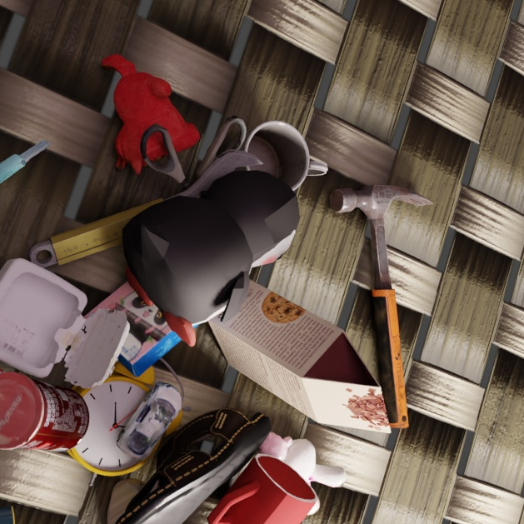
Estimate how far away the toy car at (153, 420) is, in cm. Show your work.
Opposite edges: (176, 388), (126, 453)
Physical size ≈ 8.8 cm
Apparent size = √((176 − 126)² + (453 − 388)²) = 82 px
Focal length ≈ 760 px
Depth = focal length × physical size ÷ apparent size = 760 × 8.8 ÷ 82 = 81.6 cm
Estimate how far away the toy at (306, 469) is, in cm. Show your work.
Opposite edges: (259, 448), (319, 506)
Physical size ≈ 10.2 cm
Apparent size = √((319 − 259)² + (506 − 448)²) = 83 px
Depth = focal length × physical size ÷ apparent size = 760 × 10.2 ÷ 83 = 93.4 cm
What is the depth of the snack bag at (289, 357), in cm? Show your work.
Opposite edges: (214, 319), (389, 432)
Physical size ≈ 22.7 cm
Apparent size = √((389 − 214)² + (432 − 319)²) = 208 px
Depth = focal length × physical size ÷ apparent size = 760 × 22.7 ÷ 208 = 82.9 cm
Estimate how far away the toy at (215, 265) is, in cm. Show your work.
Opposite edges: (150, 302), (276, 177)
Physical size ≈ 18.1 cm
Apparent size = √((276 − 150)² + (302 − 177)²) = 177 px
Depth = focal length × physical size ÷ apparent size = 760 × 18.1 ÷ 177 = 77.7 cm
